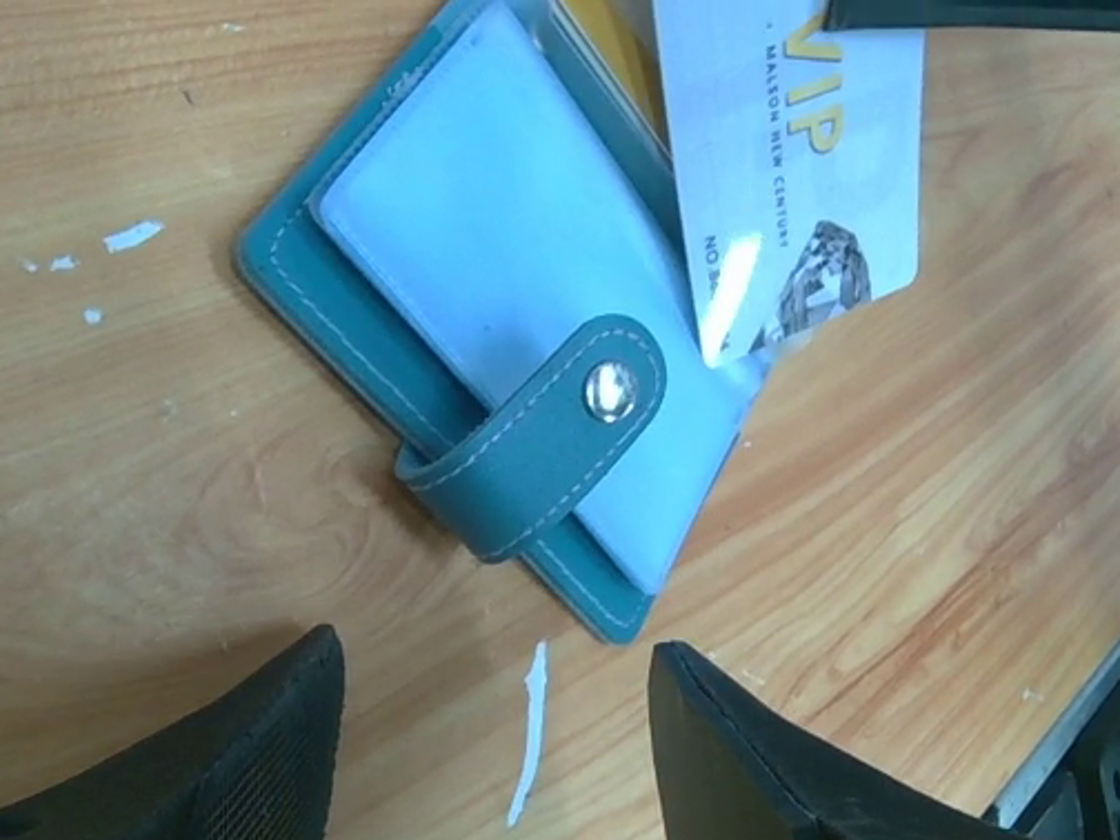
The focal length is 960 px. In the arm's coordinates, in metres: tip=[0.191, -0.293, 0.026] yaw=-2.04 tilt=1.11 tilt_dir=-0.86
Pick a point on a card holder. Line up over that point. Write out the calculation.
Card holder: pixel (501, 465)
Where the gripper would land: (427, 656)
Offset right in the picture ≈ -0.002 m
Offset up in the picture ≈ 0.030 m
Picture right, in the arm's axes = (cos(yaw), sin(yaw)) = (cos(-2.04), sin(-2.04)) = (-0.452, -0.892)
Picture up, in the arm's axes = (-sin(yaw), cos(yaw)) = (0.892, -0.452)
Move = offset right * picture right + offset up * picture up = -0.002 * (-0.452, -0.892) + 0.030 * (0.892, -0.452) = (0.028, -0.012) m
Target = tip + move = (0.191, -0.293) + (0.028, -0.012) = (0.219, -0.305) m
Length of the move = sqrt(0.028^2 + (-0.012)^2) = 0.030 m
Already lined up (within 0.02 m)? 0.030 >= 0.02, so no
